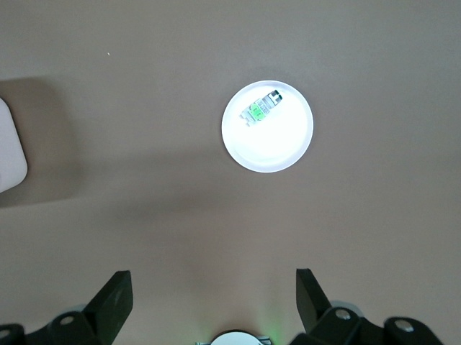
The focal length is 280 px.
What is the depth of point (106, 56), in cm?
54.0
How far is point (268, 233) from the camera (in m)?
0.629
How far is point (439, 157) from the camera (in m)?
0.590
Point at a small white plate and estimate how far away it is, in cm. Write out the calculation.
Position in the image: (268, 146)
Edges: (267, 80), (267, 172)
Span in pixels = 172 - 80 = 92 px
Real span: about 18.3 cm
Depth = focal length * real span / span in pixels = 280 * 18.3 / 92 = 55.7 cm
